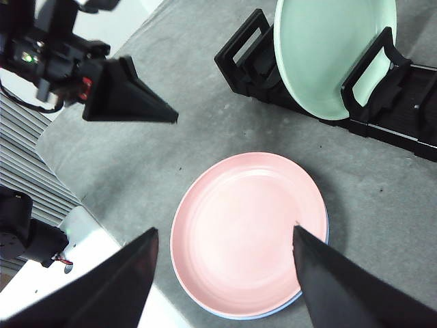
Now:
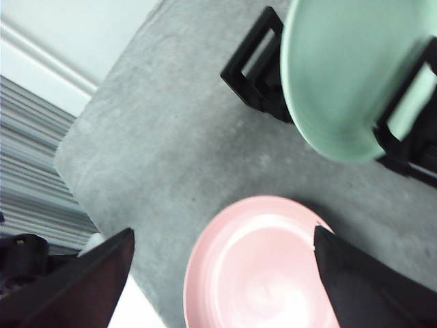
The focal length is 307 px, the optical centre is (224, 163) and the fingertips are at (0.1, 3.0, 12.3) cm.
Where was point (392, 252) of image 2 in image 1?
[354, 192]
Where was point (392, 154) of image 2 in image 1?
[355, 116]
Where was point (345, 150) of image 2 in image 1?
[320, 112]
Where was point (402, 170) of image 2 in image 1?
[362, 133]
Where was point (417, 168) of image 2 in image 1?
[374, 127]
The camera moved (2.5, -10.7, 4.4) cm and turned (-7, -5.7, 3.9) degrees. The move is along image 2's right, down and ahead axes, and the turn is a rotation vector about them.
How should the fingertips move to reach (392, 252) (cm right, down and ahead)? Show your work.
In image 1: (354, 192)
Lens distortion: small
Corrected for the turn = (354, 192) rotated by (7, 5.7, -3.9) degrees = (392, 145)
Disparity in y = 145 - 252 = -107 px
Pixels from centre = 145 - 163 = -18 px
Depth = (focal length * move down - pixels from centre * move ahead) / disparity = (307 * (-10.7) - (-18) * 4.4) / (-107) = (-3284.9 - (-79.2)) / (-107) = -3205.7 / (-107) = 30.0 cm
Right of the camera = (x - centre x) * depth / focal length = (392 - 224) * 30.0 / 307 = 16.4 cm
Down from the camera = (y - centre y) * depth / focal length = (252 - 163) * 30.0 / 307 = 8.7 cm
From the fingertips = (right, down, depth) - fingertips = (16.4, 8.7, 30.0) - (0.1, 3.0, 12.3) = (16.3, 5.7, 17.7) cm
Between the fingers? no
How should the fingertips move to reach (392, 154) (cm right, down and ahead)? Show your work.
In image 1: (355, 116)
Lens distortion: small
Corrected for the turn = (355, 116) rotated by (7, 5.7, -3.9) degrees = (392, 63)
Disparity in y = 63 - 154 = -91 px
Pixels from centre = 63 - 163 = -100 px
Depth = (focal length * move down - pixels from centre * move ahead) / disparity = (307 * (-10.7) - (-100) * 4.4) / (-91) = (-3284.9 - (-440)) / (-91) = -2844.9 / (-91) = 31.3 cm
Right of the camera = (x - centre x) * depth / focal length = (392 - 224) * 31.3 / 307 = 17.1 cm
Down from the camera = (y - centre y) * depth / focal length = (154 - 163) * 31.3 / 307 = -0.9 cm
From the fingertips = (right, down, depth) - fingertips = (17.1, -0.9, 31.3) - (0.1, 3.0, 12.3) = (17.0, -3.9, 19.0) cm
Between the fingers? no
